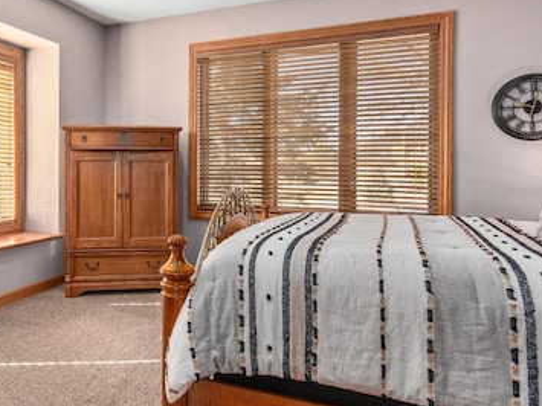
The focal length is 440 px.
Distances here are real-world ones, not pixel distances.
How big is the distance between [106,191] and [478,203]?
2867 mm

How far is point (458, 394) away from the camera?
1.39m

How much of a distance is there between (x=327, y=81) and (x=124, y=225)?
209 cm

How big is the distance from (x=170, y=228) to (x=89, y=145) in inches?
38.4

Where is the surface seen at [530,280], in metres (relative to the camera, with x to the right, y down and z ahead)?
(0.68, 0.20, 1.38)

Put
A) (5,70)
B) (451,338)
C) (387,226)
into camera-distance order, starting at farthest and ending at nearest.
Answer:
(5,70) → (387,226) → (451,338)

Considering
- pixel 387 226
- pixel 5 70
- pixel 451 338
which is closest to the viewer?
pixel 451 338

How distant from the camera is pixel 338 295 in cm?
143

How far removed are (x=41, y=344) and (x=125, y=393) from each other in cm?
81

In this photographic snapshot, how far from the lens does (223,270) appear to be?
1500mm

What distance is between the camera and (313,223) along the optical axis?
2.16m

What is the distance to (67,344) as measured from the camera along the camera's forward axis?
256cm

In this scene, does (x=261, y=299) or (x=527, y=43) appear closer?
(x=261, y=299)

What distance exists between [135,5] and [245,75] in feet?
3.86

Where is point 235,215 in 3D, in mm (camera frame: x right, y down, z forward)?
(-193, 61, 2255)

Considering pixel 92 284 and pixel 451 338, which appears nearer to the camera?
pixel 451 338

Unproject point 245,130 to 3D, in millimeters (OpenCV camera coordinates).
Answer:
(-254, -668, 3953)

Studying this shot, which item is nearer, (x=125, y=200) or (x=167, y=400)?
(x=167, y=400)

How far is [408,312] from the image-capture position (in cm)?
139

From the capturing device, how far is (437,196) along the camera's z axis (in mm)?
3652

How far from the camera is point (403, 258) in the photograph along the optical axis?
1.47 m

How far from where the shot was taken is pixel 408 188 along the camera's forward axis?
369cm

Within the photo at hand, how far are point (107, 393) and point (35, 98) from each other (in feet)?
8.84
